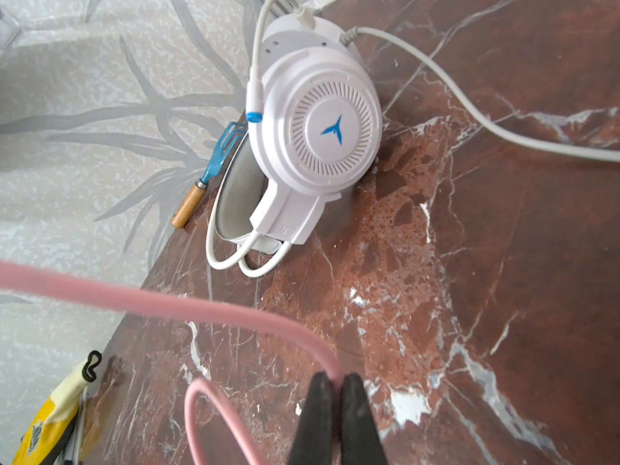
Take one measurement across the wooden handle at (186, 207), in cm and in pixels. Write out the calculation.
True size ~ 7.7 cm
Edge pixels: (175, 227), (200, 187)
Size in the image = sqrt((200 - 175)**2 + (227 - 187)**2) = 47 px
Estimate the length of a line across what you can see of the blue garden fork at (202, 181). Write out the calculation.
True size ~ 19.3 cm
Edge pixels: (173, 226), (240, 124)
Size in the image = sqrt((240 - 173)**2 + (226 - 124)**2) = 122 px
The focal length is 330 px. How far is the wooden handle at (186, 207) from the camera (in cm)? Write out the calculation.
Distance = focal length * true size / size in the image = 330 * 7.7 / 47 = 54.1 cm
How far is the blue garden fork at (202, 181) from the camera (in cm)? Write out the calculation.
Distance = focal length * true size / size in the image = 330 * 19.3 / 122 = 52.2 cm
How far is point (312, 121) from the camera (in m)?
0.210
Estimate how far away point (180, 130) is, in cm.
63.9
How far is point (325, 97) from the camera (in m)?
0.211
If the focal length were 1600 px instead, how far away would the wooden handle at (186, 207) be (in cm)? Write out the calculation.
Distance = focal length * true size / size in the image = 1600 * 7.7 / 47 = 262.1 cm
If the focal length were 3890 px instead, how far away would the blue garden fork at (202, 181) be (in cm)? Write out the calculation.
Distance = focal length * true size / size in the image = 3890 * 19.3 / 122 = 615.4 cm
